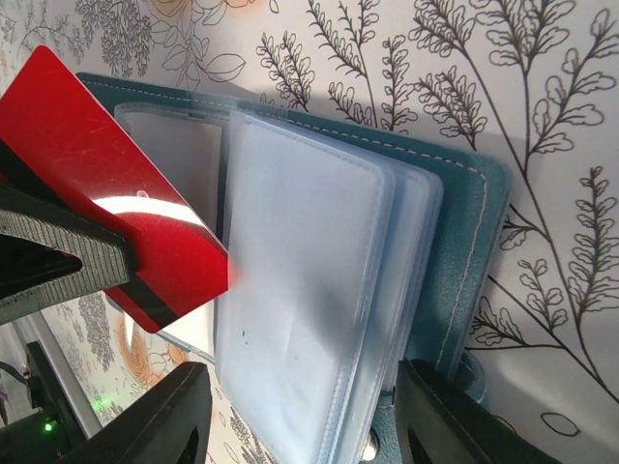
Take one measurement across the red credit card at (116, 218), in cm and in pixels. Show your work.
Real size ≈ 8.4 cm
Opposite edges: (2, 97), (198, 305)
Size in pixels = √((198 - 2)² + (305 - 97)²) = 286 px
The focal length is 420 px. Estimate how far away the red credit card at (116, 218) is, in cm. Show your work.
Distance = focal length · real size / size in pixels = 420 · 8.4 / 286 = 12.3 cm
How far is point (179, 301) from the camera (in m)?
0.141
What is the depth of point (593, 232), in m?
0.070
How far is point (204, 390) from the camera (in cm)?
9.2
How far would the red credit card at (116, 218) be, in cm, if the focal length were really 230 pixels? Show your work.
Distance = focal length · real size / size in pixels = 230 · 8.4 / 286 = 6.8 cm
